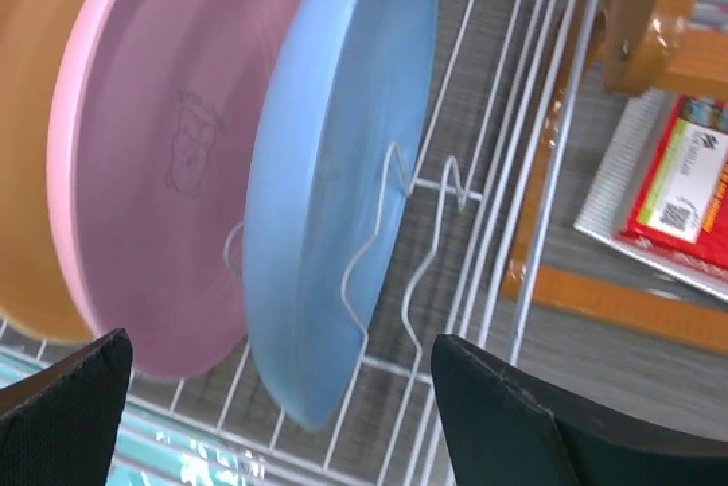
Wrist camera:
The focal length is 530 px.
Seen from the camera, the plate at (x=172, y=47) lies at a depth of 19.6 cm.
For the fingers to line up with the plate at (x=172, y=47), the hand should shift 4.3 cm to the left.
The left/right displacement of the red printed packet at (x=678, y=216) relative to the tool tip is 20.2 cm to the right.
